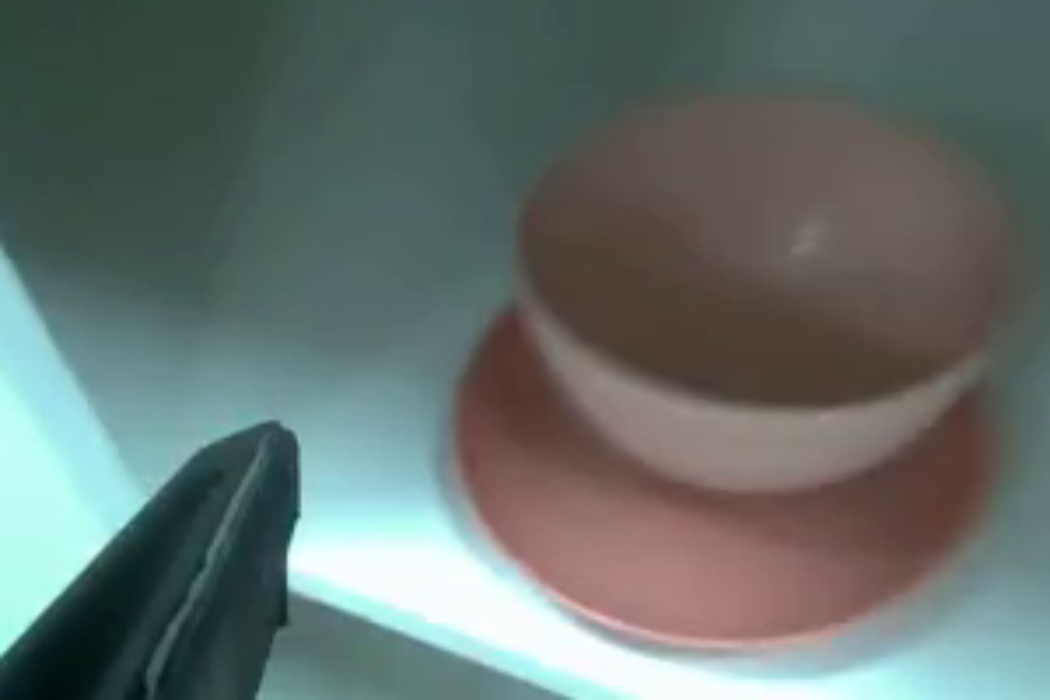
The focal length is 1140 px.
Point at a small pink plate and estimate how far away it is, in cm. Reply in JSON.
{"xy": [701, 568], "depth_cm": 34.7}
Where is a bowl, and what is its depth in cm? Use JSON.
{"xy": [740, 334], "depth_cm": 40.1}
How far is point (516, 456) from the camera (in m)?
0.372
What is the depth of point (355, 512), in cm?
37.6
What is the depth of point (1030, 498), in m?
0.381
